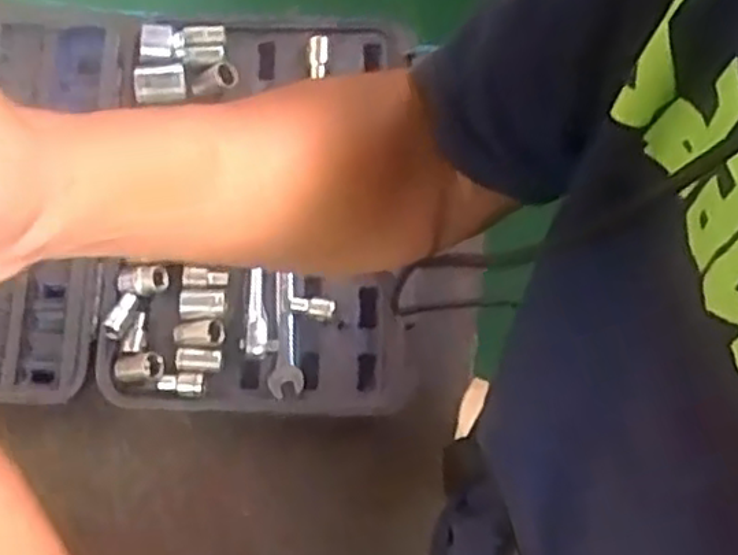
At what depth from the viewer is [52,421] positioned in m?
0.703

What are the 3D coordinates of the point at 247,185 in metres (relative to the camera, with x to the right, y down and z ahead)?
(-0.046, -0.034, 0.310)

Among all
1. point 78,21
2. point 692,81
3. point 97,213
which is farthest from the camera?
point 78,21

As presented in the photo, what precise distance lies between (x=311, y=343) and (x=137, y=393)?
0.522 feet

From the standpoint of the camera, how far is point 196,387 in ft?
2.280

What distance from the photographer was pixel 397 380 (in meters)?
0.719

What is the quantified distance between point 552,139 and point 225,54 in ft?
1.645

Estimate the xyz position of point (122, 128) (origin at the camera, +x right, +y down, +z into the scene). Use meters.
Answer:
(-0.085, -0.051, 0.280)

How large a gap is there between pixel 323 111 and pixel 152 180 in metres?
0.092

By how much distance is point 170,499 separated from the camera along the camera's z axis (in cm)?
72.3

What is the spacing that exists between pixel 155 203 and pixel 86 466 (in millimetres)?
497

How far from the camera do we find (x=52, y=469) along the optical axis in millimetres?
698

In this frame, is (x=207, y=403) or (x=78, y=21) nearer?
(x=207, y=403)

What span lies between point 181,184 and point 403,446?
0.504 meters

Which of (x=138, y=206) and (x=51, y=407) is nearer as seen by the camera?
(x=138, y=206)

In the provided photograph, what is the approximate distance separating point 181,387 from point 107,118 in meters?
0.452

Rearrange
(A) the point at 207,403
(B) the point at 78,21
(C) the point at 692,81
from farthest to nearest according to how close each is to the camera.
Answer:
(B) the point at 78,21
(A) the point at 207,403
(C) the point at 692,81

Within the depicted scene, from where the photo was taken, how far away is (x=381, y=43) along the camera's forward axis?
0.809 metres

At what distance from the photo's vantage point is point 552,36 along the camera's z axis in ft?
1.072

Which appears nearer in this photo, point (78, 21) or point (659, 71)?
point (659, 71)

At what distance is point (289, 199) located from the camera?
326 mm

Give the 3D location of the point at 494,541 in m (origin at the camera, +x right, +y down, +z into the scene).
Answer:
(0.070, 0.152, 0.491)

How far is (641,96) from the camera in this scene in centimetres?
30.3
